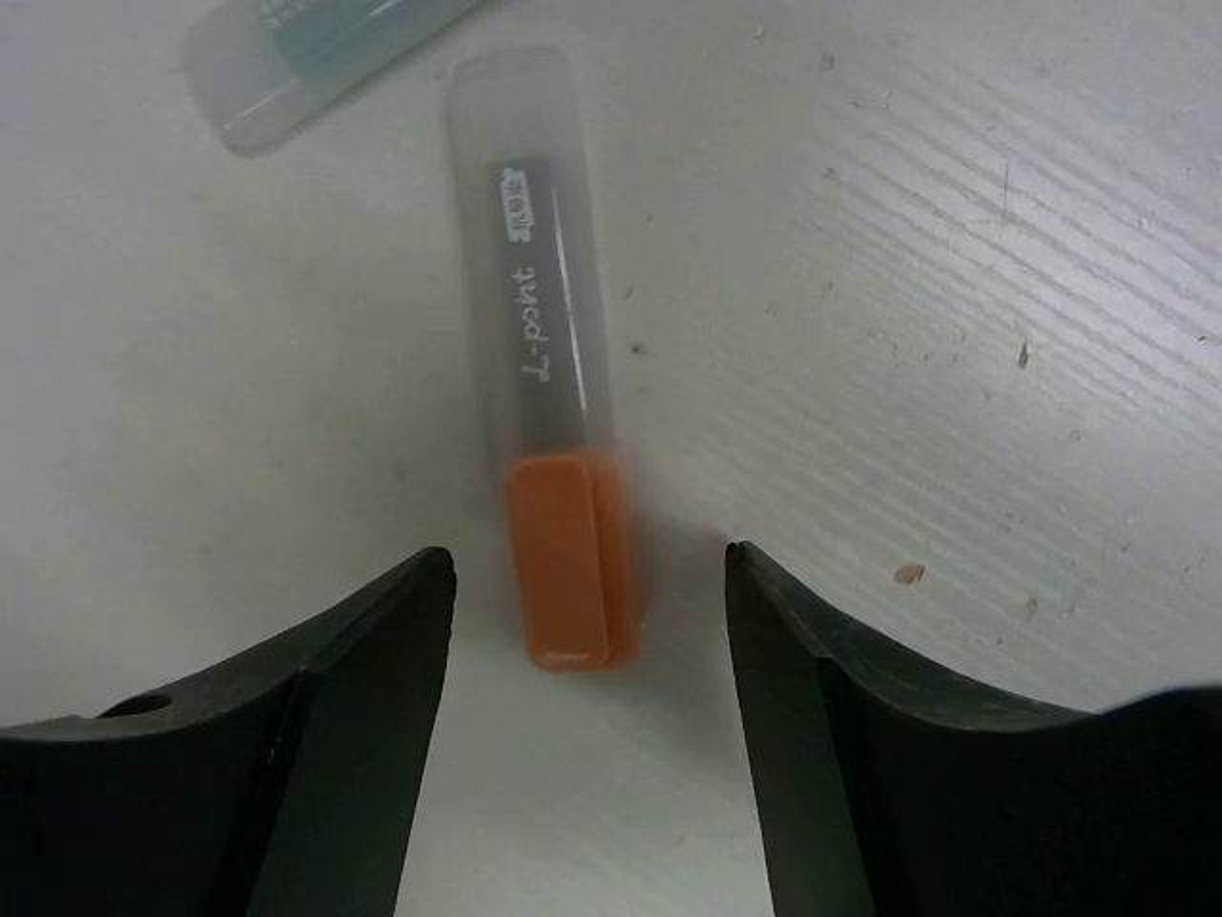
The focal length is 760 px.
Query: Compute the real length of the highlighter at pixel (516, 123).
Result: 118 millimetres
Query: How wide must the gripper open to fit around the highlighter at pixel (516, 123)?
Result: 26 millimetres
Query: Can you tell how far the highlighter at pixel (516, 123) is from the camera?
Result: 142 millimetres
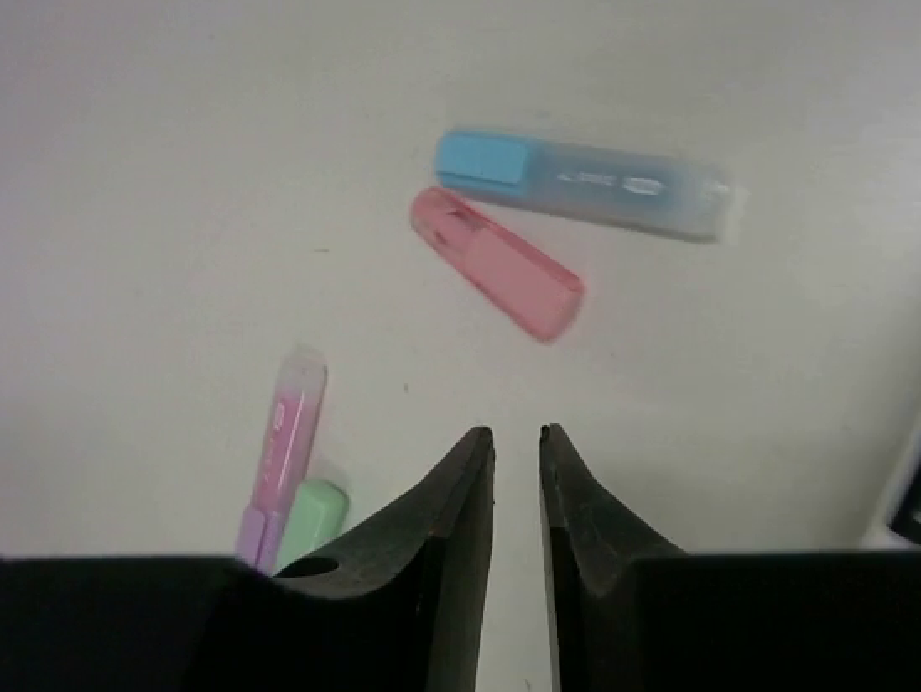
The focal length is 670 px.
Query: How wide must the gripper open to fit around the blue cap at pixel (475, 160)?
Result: 22 millimetres
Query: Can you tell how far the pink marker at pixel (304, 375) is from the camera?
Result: 311 millimetres
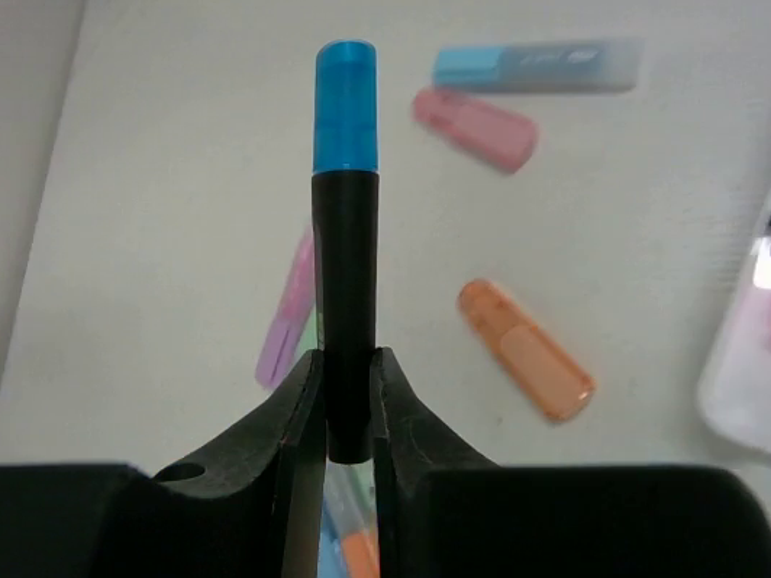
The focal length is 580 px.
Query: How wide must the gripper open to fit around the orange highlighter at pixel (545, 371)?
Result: 25 millimetres
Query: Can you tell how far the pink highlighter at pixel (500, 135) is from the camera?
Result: 317 millimetres
